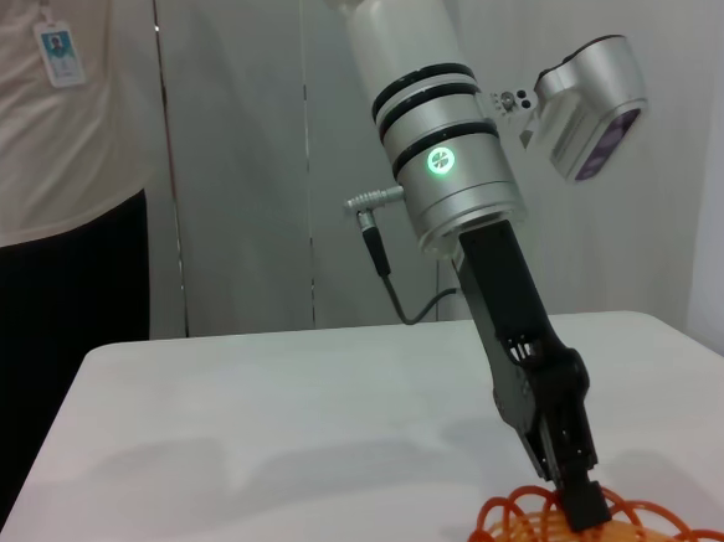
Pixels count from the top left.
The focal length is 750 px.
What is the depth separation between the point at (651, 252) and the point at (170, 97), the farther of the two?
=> Approx. 0.81 m.
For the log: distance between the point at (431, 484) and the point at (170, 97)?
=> Approx. 1.48 m.
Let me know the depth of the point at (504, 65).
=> Approx. 1.43 m.
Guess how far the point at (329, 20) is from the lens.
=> Approx. 1.75 m.
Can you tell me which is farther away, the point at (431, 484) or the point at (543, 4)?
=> The point at (543, 4).
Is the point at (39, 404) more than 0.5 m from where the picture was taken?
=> Yes.
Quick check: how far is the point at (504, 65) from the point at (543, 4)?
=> Approx. 0.17 m.
